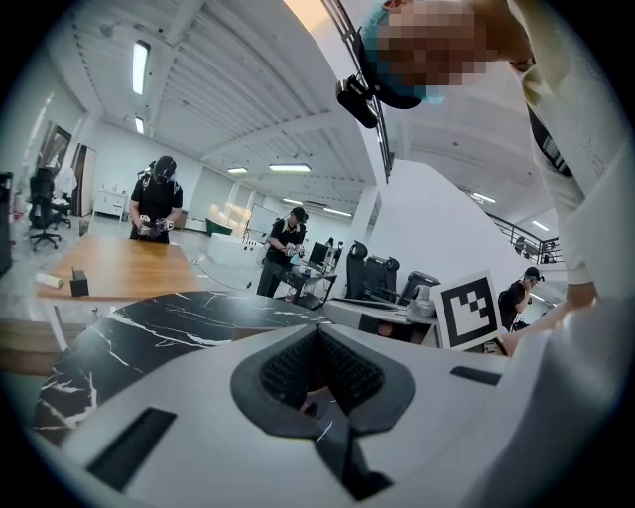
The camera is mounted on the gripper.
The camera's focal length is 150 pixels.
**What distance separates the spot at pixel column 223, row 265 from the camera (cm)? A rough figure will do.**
347 cm.

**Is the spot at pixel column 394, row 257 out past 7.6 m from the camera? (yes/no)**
No.

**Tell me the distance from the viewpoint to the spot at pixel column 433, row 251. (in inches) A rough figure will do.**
124 in.

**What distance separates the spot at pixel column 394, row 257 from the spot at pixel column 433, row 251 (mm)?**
989 mm.

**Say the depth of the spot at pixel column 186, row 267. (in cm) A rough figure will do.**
104 cm.

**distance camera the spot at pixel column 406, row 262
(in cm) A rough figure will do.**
339 cm.

